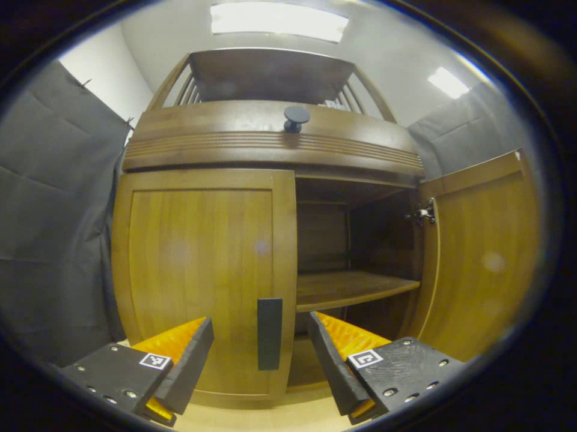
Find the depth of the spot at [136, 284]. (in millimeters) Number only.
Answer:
207
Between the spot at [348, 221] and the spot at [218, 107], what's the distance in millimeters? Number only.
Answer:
618
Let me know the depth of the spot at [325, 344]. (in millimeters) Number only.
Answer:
93
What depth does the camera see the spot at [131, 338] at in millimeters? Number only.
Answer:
180
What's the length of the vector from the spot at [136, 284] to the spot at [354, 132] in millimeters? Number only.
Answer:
505
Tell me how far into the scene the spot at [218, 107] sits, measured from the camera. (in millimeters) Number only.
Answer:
295
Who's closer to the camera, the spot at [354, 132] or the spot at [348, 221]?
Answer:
spot at [354, 132]
